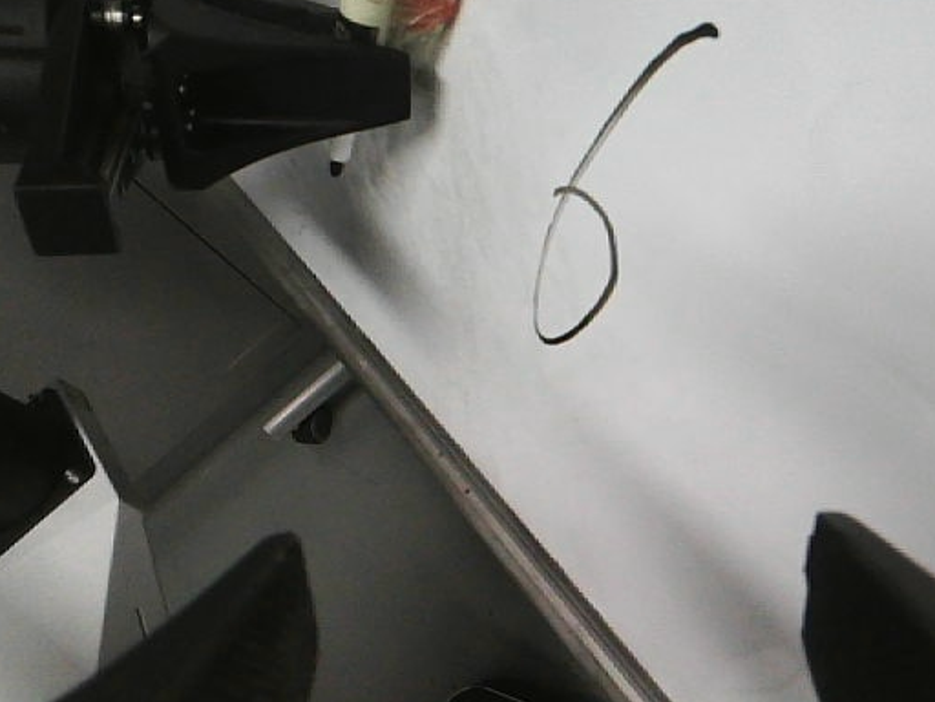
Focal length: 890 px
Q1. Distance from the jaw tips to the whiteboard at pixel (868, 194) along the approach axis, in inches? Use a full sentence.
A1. For the fingertips to be even with the whiteboard at pixel (868, 194), the arm must advance 3.2in.

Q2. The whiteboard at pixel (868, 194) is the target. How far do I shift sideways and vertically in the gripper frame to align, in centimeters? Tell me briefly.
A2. The gripper should go 6.4cm to the right and 3.6cm up.

